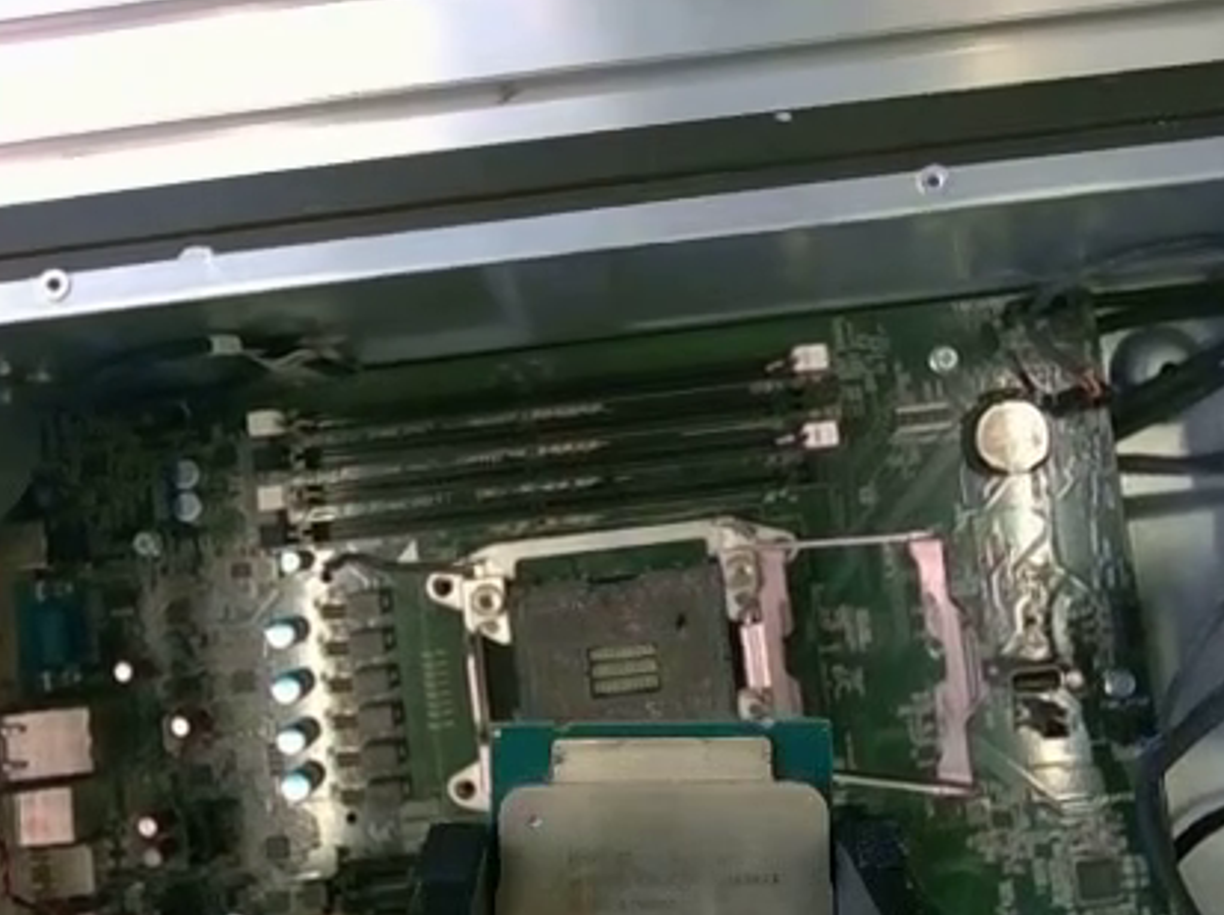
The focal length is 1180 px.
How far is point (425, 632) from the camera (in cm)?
32.5
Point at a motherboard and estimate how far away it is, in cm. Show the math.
Pixel: (321, 572)
Edge pixels: (9, 698), (1137, 645)
Size in pixels = sqrt((1137 - 9)^2 + (698 - 645)^2) = 1129 px
Actual size: about 30.4 cm
Distance from the camera = focal length * actual size / size in pixels = 1180 * 30.4 / 1129 = 31.8 cm
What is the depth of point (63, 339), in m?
0.26
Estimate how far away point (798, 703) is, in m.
0.31
